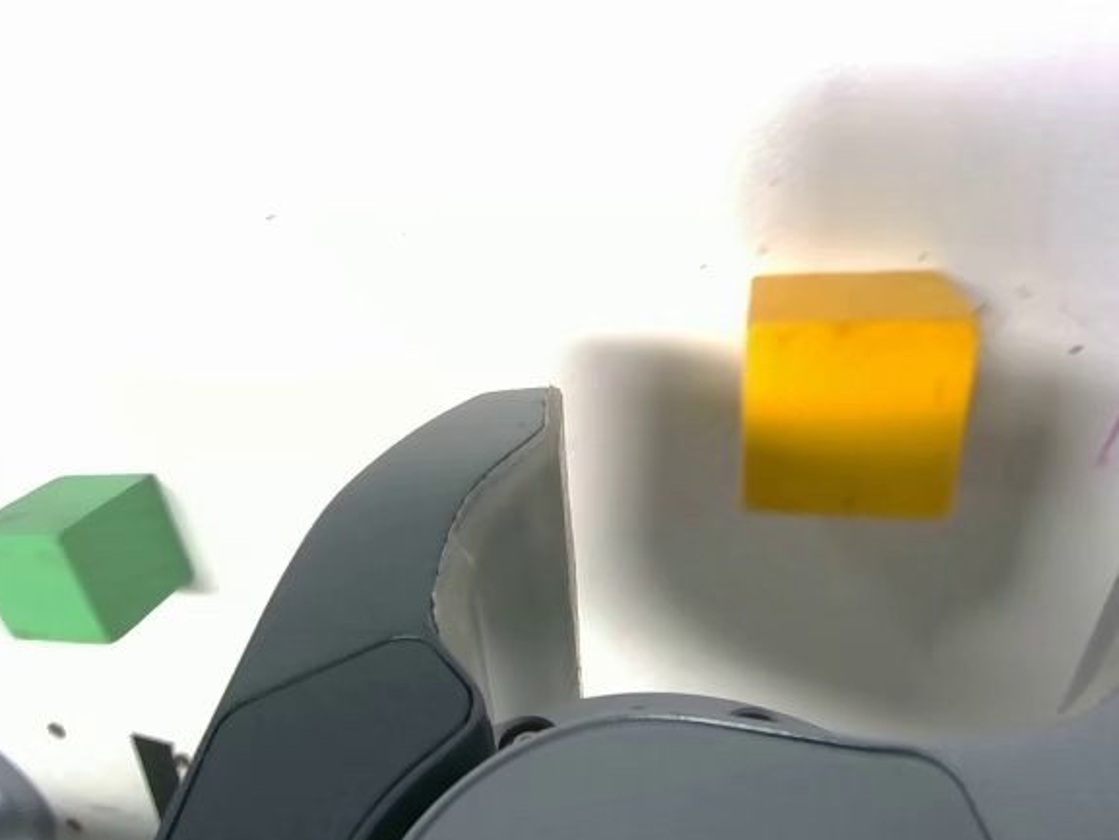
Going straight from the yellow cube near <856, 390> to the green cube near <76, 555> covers 8 inches.
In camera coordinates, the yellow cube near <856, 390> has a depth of 5 inches.
